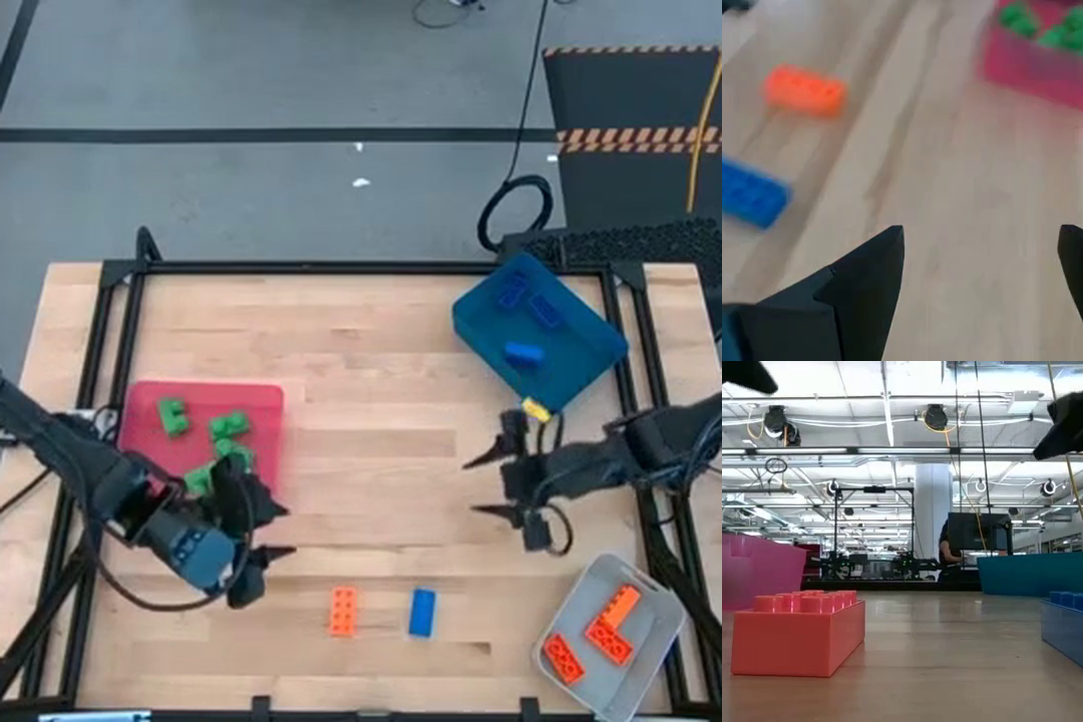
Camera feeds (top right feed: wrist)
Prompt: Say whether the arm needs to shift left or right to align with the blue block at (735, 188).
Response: Left, judging by the image.

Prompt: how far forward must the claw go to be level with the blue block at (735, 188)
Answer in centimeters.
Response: 11.2 cm along the approach axis.

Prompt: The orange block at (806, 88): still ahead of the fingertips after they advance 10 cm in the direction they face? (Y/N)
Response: Y

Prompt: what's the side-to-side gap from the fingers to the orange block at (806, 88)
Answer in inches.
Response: That's 5.5 in to the left.

